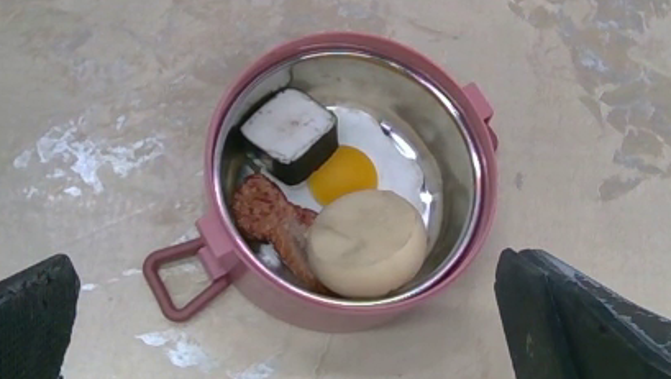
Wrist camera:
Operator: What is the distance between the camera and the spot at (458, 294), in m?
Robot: 0.399 meters
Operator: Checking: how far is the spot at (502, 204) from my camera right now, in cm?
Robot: 42.2 centimeters
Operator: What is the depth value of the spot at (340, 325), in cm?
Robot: 36.4 centimeters
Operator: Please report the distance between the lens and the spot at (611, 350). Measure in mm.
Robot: 96 millimeters
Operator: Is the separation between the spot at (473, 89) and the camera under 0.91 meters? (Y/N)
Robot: Y
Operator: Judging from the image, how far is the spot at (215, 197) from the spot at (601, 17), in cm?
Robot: 31.1 centimeters
